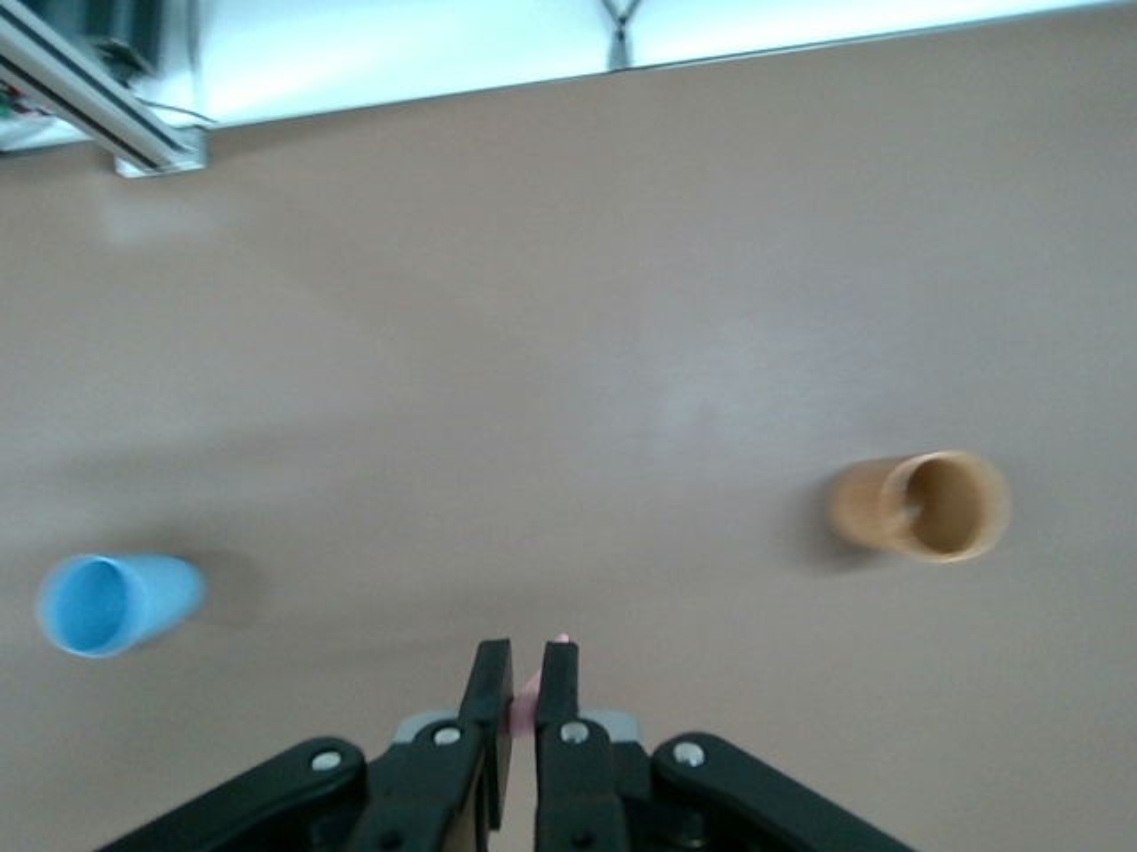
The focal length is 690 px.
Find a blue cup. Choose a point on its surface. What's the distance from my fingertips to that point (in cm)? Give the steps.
Where the fingertips would meet: pixel (527, 678), depth ≈ 16.4 cm
Blue cup: pixel (103, 604), depth ≈ 59.8 cm
Forward = object depth − fingertip depth = 59.8 − 16.4 = 43.4 cm
Right of the fingertips ≈ -40.1 cm
Down from the fingertips ≈ 9.5 cm
Straight-line distance = √(forward² + right² + down²) = √(43.4² + (-40.1)² + 9.5²) = 59.8 cm
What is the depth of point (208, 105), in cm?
67.2
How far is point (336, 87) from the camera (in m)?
0.67
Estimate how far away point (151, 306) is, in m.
0.66
